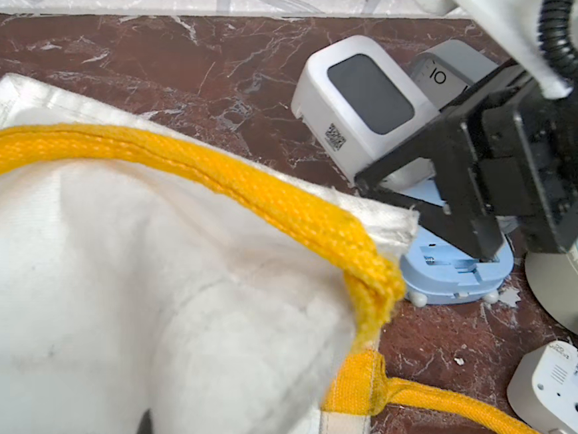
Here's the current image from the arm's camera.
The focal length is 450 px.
depth of the point at column 531, row 22
Report lengths in cm.

21.1 cm

farther from camera: the point at column 461, row 225 than the point at column 577, row 406?

Nope

So how far away from us is the point at column 228, row 7 in this picture? Report lengths in cm.

59.4 cm

I want to know how far the point at column 72, row 21 is from the camera. Report lengths in cm.

49.4 cm

The point at column 210, row 90 or the point at column 569, row 9: which one is farther away from the camera?

The point at column 210, row 90

